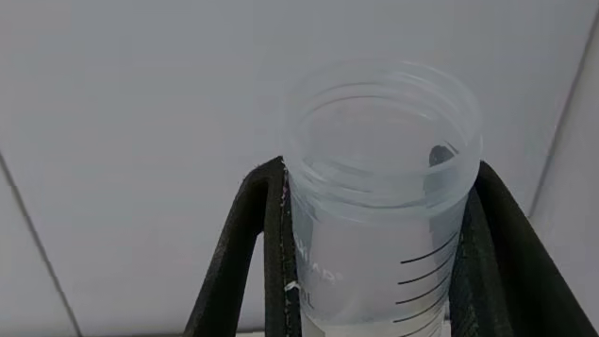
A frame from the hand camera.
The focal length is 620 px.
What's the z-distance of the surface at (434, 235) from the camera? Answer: Around 14.2 cm.
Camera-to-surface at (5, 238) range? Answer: Around 47.4 cm.
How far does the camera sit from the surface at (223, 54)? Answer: Around 38.5 cm.
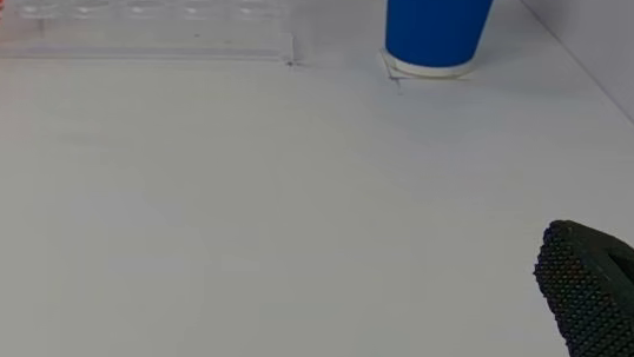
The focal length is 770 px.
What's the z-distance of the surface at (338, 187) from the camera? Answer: Around 40.8 cm.
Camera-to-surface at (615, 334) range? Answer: Around 10.7 cm.
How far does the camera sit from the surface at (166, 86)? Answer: Around 49.2 cm.
